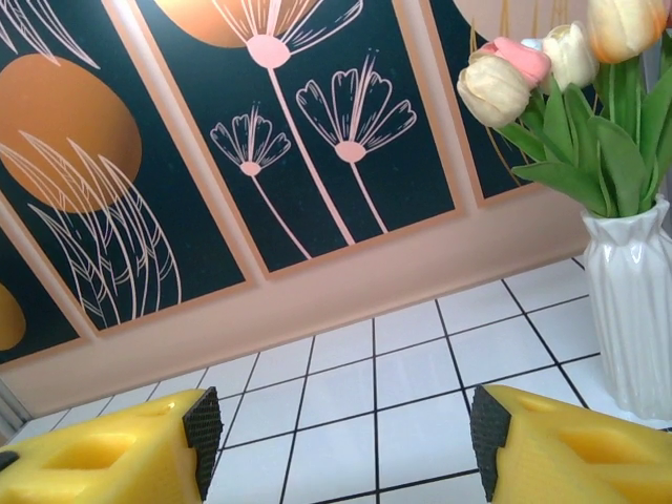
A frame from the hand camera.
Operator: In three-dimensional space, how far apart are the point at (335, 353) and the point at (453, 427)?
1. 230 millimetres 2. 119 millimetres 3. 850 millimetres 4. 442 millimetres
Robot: 1
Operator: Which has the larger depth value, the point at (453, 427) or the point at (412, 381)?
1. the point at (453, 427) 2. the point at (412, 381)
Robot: 2
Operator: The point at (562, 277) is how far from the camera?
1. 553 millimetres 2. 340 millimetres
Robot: 1
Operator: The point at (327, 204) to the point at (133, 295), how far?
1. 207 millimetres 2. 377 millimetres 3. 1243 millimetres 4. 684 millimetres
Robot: 2
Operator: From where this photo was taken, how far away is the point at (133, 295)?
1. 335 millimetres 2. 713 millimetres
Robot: 2
